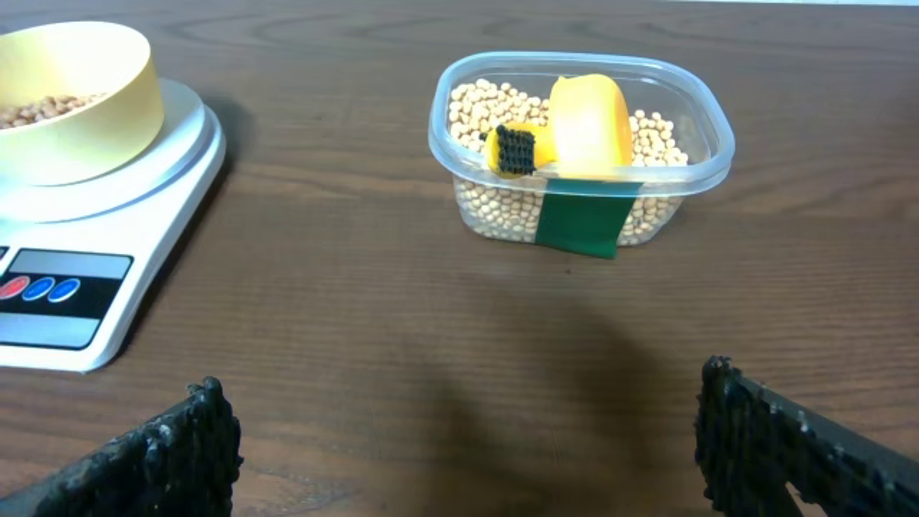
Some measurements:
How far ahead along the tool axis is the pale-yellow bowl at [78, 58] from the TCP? Approx. 25.3 centimeters.
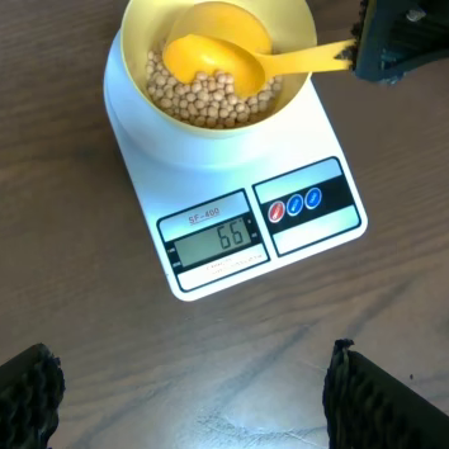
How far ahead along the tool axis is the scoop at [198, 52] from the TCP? Approx. 20.4 centimeters.
